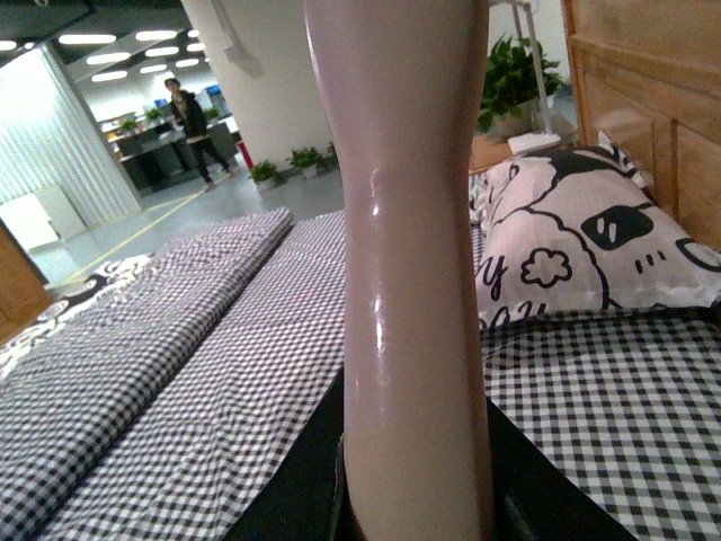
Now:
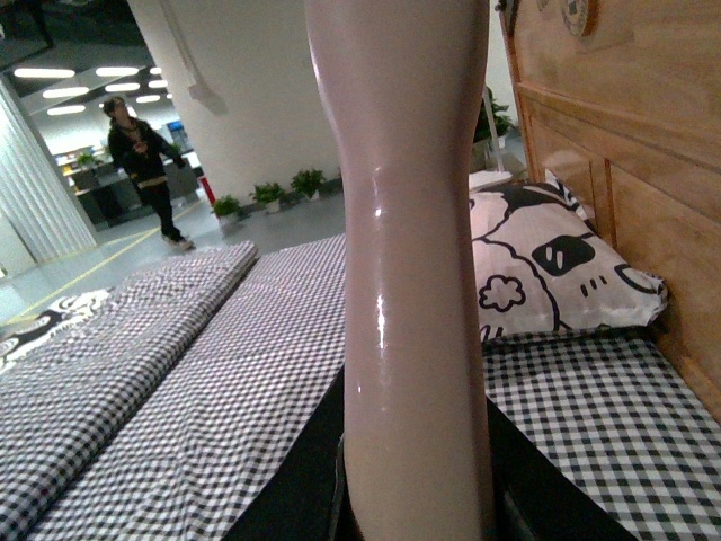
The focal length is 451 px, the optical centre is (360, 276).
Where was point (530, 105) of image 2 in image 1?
[585, 60]
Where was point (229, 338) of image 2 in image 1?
[263, 306]
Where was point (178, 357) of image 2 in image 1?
[214, 324]
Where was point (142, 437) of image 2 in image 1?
[179, 402]
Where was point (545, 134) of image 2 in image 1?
[601, 92]
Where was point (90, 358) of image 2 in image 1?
[131, 323]
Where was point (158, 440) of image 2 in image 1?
[194, 405]
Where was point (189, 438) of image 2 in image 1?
[224, 405]
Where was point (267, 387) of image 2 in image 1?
[300, 356]
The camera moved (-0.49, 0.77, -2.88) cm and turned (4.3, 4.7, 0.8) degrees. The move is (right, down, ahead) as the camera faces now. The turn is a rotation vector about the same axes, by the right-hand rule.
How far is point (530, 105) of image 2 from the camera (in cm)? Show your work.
Same point in image 1: (585, 60)
Lens distortion: small
With the camera's turn undone = (585, 60) rotated by (-4.3, -4.7, -0.8) degrees = (532, 104)
Parallax in x = 532 - 530 = 2 px, too small to triangulate
Estimated depth ≈ 115.0 cm
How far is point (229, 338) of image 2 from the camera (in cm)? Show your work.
Same point in image 1: (263, 306)
Lens distortion: small
With the camera's turn undone = (263, 306) rotated by (-4.3, -4.7, -0.8) degrees = (223, 343)
Parallax in x = 223 - 229 = -6 px, too small to triangulate
Estimated depth ≈ 116.4 cm
